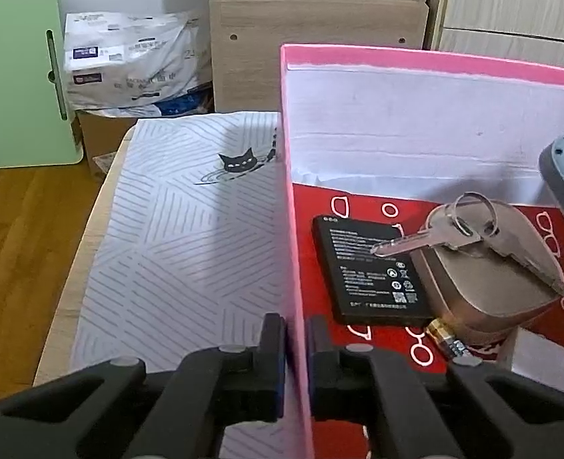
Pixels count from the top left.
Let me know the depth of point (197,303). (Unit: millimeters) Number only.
251
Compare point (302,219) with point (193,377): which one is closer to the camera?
point (193,377)
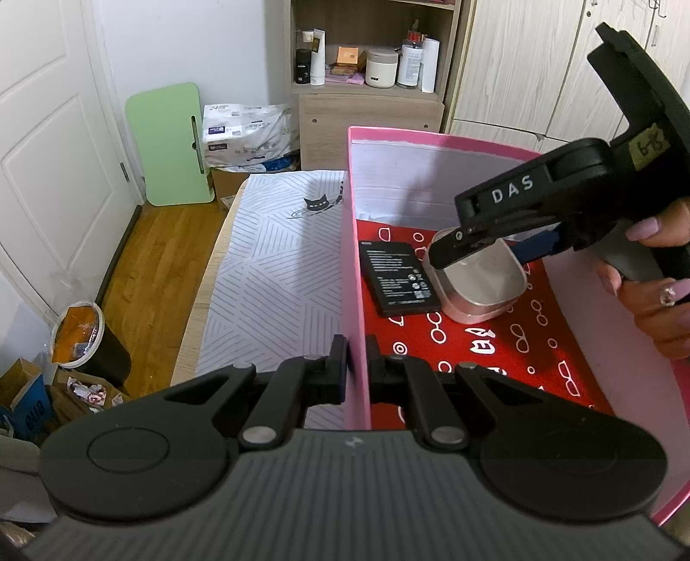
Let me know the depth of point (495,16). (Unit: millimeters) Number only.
617
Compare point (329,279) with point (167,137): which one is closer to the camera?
point (329,279)
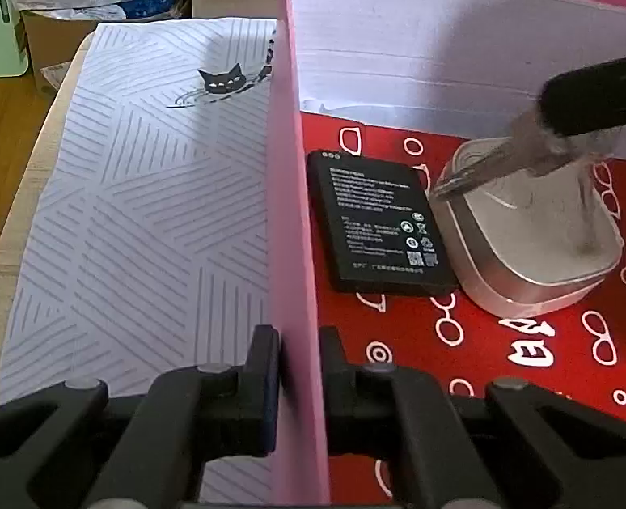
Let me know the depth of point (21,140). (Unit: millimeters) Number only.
1216
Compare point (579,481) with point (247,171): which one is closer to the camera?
point (579,481)
